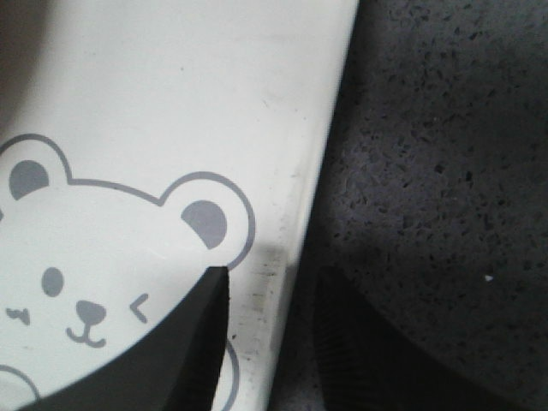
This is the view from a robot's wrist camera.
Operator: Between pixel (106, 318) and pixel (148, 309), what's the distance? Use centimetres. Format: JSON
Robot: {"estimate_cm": 1.7}
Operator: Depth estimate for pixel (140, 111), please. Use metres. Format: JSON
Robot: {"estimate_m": 0.151}
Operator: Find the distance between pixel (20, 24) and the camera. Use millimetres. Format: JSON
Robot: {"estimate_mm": 160}
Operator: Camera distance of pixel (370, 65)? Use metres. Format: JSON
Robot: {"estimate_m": 0.137}
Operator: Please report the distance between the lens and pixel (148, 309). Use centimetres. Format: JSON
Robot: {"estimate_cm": 15.0}
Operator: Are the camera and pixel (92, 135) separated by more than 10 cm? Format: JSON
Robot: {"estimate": true}
